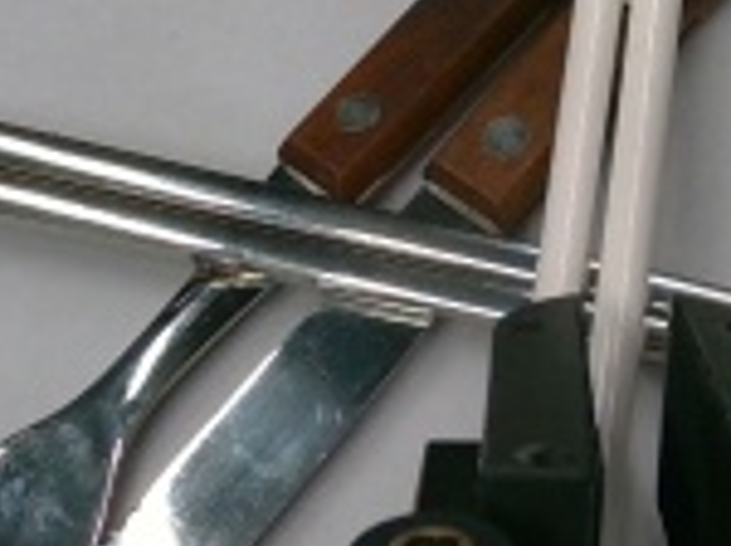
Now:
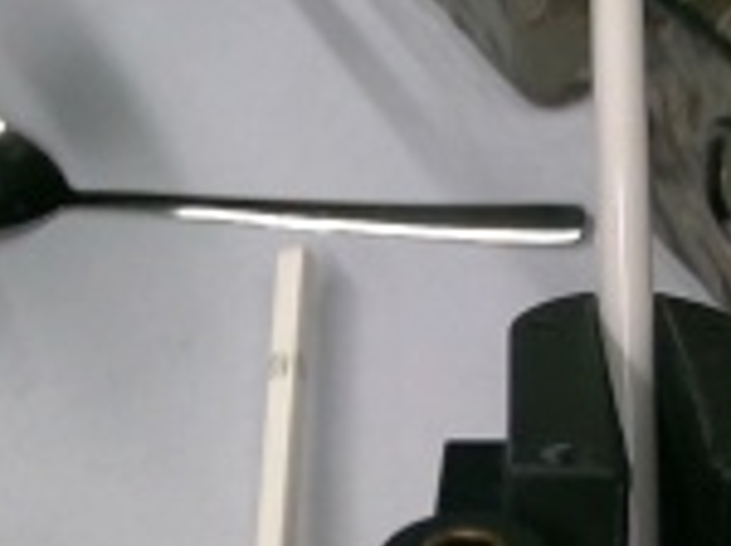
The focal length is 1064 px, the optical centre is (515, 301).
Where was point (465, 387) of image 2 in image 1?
out of view
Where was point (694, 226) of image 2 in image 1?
out of view
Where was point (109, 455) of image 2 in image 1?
out of view
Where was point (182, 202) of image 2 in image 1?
out of view
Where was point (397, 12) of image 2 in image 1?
out of view
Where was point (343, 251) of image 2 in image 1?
out of view
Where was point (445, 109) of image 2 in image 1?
out of view
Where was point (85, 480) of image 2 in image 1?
out of view
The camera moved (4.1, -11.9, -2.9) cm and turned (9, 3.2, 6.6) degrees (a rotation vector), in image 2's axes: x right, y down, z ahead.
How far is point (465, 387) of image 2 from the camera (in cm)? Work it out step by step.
Same point in image 1: out of view, so can't triangulate
Estimated depth ≈ 22.7 cm
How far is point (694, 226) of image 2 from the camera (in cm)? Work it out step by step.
Same point in image 1: out of view, so can't triangulate
Estimated depth ≈ 21.3 cm
